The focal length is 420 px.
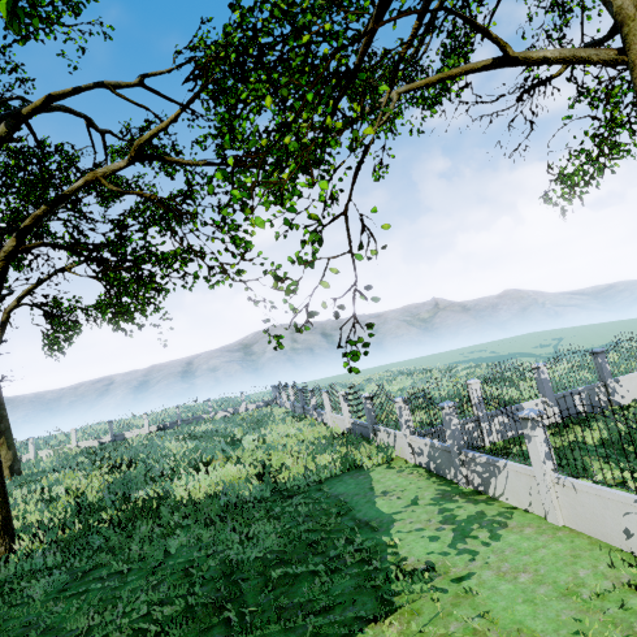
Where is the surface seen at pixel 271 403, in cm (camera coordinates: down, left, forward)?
(848, 492, 4245)

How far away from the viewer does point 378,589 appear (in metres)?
8.11

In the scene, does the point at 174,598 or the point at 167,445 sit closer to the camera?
the point at 174,598

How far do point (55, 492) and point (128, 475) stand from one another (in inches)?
161

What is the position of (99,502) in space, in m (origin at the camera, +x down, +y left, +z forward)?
(7.45, 8.98, 17.05)

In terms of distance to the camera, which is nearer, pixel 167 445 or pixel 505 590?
pixel 505 590

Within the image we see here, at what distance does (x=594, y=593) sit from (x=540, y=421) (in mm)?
3347

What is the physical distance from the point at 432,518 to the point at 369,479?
406 cm

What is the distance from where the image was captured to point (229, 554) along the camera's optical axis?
35.4ft

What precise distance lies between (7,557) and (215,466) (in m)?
8.07

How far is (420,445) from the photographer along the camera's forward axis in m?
14.9

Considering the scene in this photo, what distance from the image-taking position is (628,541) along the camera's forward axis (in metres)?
8.05

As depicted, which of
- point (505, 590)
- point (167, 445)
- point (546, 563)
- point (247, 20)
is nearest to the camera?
point (505, 590)

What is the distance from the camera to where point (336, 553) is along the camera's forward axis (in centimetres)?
979

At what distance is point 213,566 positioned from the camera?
10.3 metres

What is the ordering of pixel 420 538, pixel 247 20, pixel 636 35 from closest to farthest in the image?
pixel 420 538 → pixel 247 20 → pixel 636 35

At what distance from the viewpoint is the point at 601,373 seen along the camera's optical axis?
1854 centimetres

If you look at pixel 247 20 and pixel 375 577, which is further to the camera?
pixel 247 20

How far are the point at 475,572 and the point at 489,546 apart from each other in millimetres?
1001

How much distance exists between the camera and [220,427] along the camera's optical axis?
33.5 m

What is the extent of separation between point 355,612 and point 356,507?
193 inches

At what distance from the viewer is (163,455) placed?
25.7 metres

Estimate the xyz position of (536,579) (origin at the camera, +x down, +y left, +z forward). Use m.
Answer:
(4.43, -3.70, 7.60)
